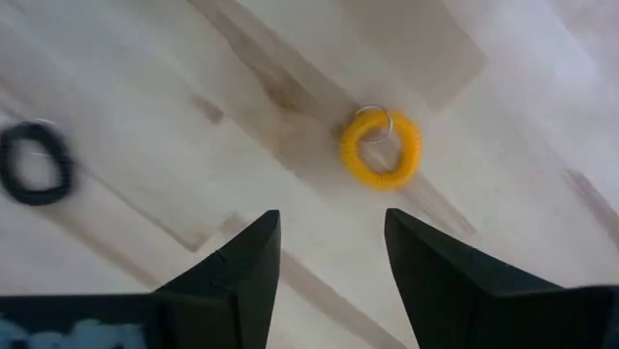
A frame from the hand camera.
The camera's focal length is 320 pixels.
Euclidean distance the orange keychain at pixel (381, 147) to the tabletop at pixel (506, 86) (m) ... 0.08
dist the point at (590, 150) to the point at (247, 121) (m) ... 0.22
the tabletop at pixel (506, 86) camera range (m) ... 0.19
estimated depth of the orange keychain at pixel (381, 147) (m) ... 0.20
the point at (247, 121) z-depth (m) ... 0.19
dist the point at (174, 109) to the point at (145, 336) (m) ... 0.17
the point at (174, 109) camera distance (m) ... 0.19
